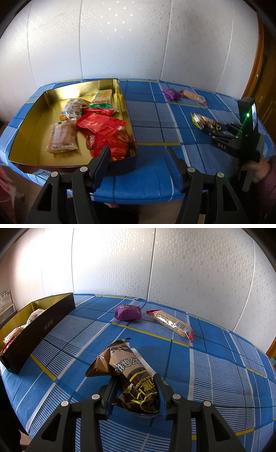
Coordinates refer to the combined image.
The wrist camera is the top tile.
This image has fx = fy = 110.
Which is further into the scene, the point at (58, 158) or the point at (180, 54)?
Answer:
The point at (180, 54).
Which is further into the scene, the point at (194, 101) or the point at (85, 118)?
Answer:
The point at (194, 101).
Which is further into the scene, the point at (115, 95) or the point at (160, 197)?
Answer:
The point at (115, 95).
